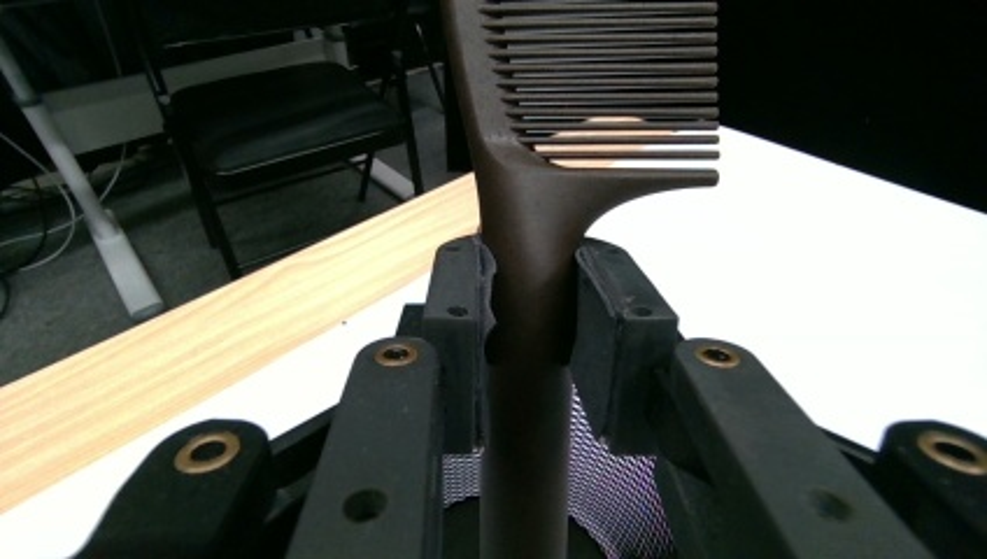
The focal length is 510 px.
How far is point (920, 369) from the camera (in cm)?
26.1
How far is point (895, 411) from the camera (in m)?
0.240
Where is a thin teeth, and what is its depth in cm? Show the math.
Position in the image: (597, 61)
Edges: (499, 80), (715, 80)
Span in pixels = 715 − 499 = 216 px
True span ≈ 4.3 cm
Depth = focal length × true span ÷ span in pixels = 510 × 4.3 ÷ 216 = 10.2 cm
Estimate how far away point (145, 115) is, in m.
1.277
